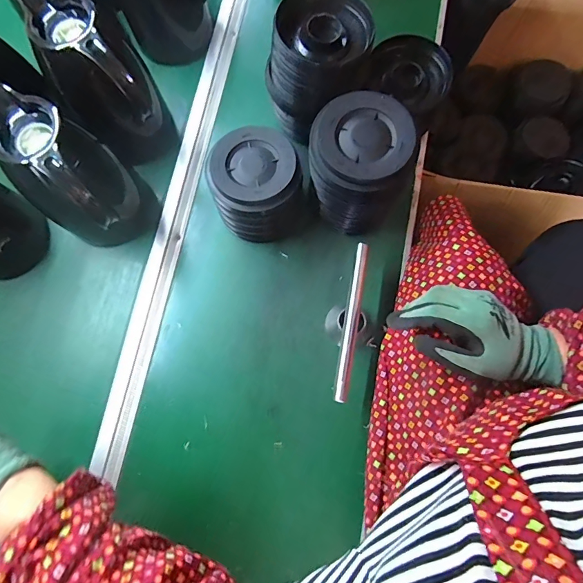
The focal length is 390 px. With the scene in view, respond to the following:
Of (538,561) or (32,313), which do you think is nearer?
(538,561)

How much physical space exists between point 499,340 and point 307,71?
0.374 meters

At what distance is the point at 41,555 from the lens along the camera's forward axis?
0.311m

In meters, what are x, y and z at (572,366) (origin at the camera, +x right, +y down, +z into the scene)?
(0.267, 0.071, 0.372)

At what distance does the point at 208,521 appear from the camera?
50.2cm

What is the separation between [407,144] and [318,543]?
1.637ft

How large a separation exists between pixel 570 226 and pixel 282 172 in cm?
37.3

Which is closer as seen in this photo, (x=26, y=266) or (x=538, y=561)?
(x=538, y=561)

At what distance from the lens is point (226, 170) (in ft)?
1.635

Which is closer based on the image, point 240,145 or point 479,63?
point 240,145

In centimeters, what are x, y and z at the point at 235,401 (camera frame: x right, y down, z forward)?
(-7.6, 15.1, 53.9)

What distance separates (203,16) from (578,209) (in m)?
0.671

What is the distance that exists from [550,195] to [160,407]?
2.205 feet

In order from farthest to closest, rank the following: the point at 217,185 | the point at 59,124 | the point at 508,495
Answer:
1. the point at 217,185
2. the point at 59,124
3. the point at 508,495

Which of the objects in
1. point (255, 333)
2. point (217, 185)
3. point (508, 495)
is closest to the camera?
point (508, 495)

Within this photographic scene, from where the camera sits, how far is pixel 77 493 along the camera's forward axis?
1.170ft

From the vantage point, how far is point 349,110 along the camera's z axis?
45.0 cm

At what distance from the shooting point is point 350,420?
0.546 m

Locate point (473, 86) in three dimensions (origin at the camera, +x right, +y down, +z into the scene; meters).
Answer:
(0.402, -0.452, 0.866)

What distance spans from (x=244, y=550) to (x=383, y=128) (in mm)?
536

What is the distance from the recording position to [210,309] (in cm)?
56.1

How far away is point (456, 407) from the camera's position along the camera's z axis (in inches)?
16.43

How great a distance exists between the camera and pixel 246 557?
48.7 centimetres
